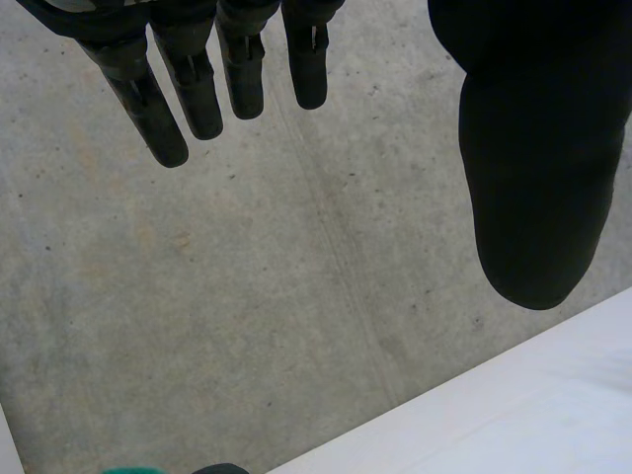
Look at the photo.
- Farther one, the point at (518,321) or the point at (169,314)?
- the point at (518,321)
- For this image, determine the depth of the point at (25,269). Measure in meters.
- 0.596 meters
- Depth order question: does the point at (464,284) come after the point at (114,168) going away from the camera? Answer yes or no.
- yes
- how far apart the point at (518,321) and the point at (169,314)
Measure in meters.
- 0.662 meters
